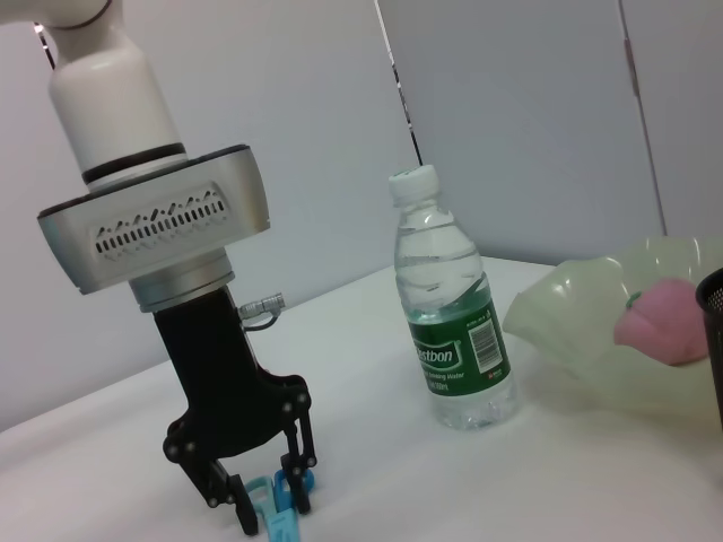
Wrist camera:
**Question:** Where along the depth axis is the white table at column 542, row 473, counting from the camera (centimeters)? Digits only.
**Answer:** 39.9

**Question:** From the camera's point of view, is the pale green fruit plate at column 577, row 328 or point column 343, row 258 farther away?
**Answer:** point column 343, row 258

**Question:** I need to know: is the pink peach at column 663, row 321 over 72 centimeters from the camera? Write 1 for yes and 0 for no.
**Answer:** 0

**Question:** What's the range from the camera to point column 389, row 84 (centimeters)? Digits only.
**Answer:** 92.7

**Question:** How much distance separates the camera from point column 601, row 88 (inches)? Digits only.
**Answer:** 24.5

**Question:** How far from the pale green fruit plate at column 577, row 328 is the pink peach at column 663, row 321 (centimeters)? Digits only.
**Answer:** 7.7

